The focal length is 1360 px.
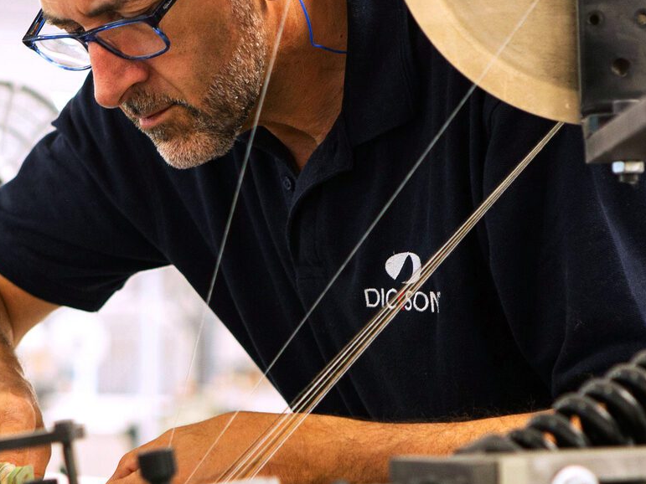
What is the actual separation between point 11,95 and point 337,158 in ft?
3.90

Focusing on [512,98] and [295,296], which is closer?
[512,98]

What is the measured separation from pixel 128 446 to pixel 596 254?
3604 millimetres

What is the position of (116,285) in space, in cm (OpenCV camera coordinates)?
(-30, 6, 193)

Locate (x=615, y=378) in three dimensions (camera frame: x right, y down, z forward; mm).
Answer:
(144, 67, 690)

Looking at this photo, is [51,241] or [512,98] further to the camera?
[51,241]

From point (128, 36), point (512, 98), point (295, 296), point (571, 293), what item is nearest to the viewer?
point (512, 98)

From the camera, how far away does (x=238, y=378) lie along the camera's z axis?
399 inches

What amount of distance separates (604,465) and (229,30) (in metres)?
0.82

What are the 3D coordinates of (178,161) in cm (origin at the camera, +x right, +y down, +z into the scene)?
(-16, -9, 146)

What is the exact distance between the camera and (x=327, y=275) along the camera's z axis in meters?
1.45

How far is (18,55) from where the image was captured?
767cm

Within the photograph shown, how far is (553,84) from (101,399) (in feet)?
27.6

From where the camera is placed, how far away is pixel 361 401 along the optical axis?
1528mm

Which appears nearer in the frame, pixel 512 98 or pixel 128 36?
pixel 512 98

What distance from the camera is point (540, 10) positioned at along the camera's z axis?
0.85 metres

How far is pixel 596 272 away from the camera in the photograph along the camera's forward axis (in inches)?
42.8

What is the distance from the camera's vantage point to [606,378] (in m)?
0.70

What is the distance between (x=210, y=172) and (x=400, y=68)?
33 centimetres

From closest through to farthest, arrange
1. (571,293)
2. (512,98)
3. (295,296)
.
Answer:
(512,98) → (571,293) → (295,296)

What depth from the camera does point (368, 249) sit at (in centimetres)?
140

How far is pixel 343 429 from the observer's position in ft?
3.82

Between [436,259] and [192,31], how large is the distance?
0.37 meters
